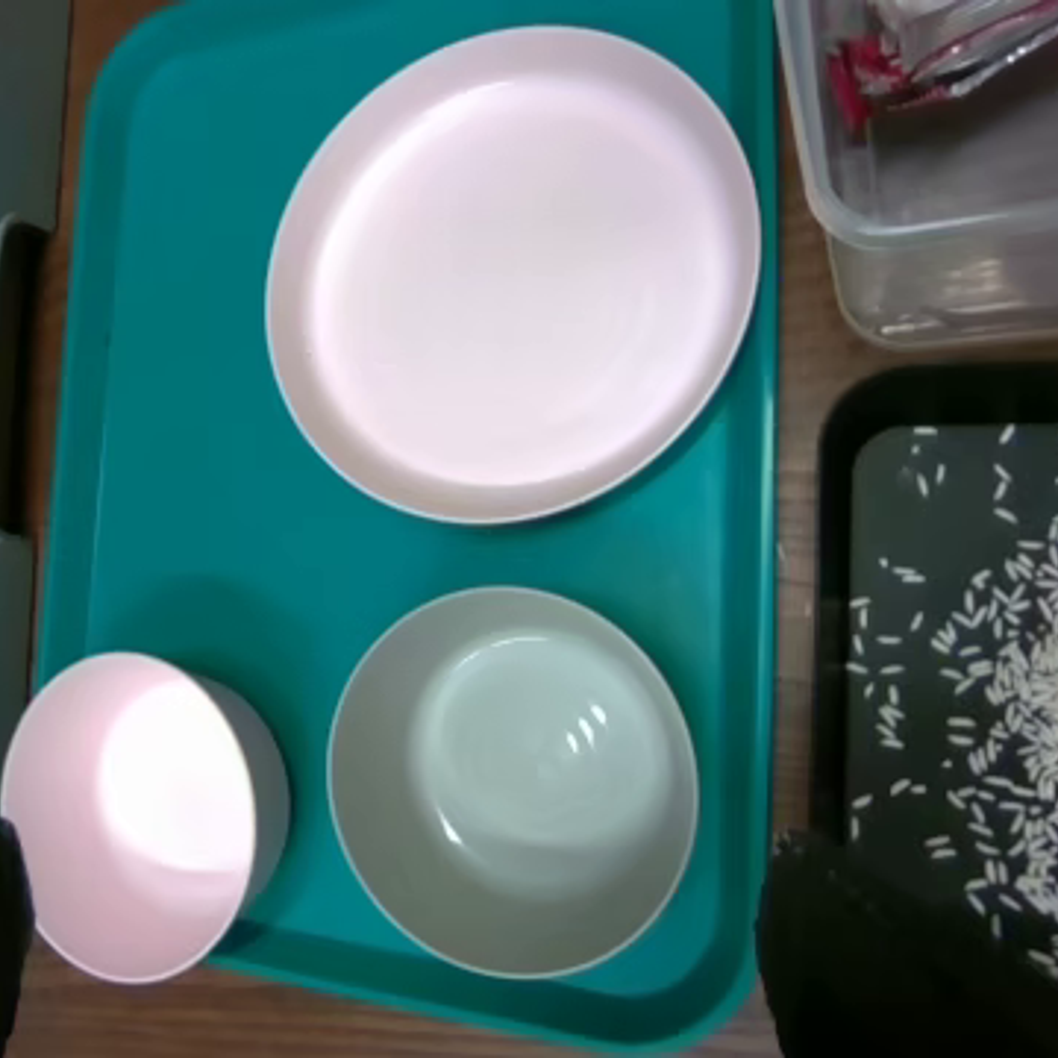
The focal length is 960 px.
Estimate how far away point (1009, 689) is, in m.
0.28
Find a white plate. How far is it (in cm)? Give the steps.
Location: (518, 251)
Endpoints: (328, 460), (698, 90)
Size in pixels = √((698 - 328)² + (460 - 90)²) = 523 px
Real size ≈ 18.6 cm
Depth = focal length · real size / size in pixels = 960 · 18.6 / 523 = 34.1 cm
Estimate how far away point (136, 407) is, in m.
0.44
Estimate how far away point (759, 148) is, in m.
0.33
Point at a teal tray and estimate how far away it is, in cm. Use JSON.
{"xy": [230, 568], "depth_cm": 40.5}
